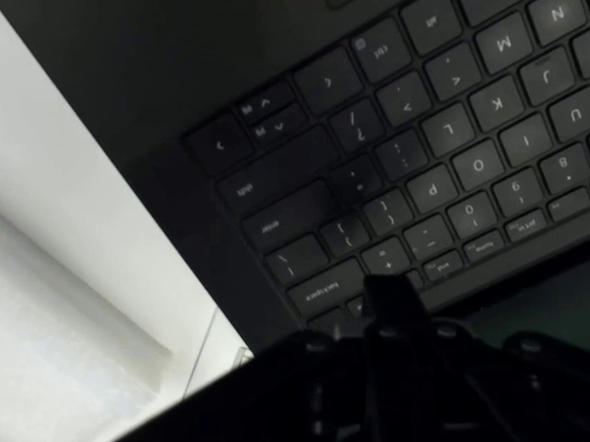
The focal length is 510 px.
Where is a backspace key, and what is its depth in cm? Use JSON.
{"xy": [325, 287], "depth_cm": 21.1}
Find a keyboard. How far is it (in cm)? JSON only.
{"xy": [477, 126], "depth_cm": 18.5}
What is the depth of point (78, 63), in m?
0.168
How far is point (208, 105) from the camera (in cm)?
17.7
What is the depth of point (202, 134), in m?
0.182
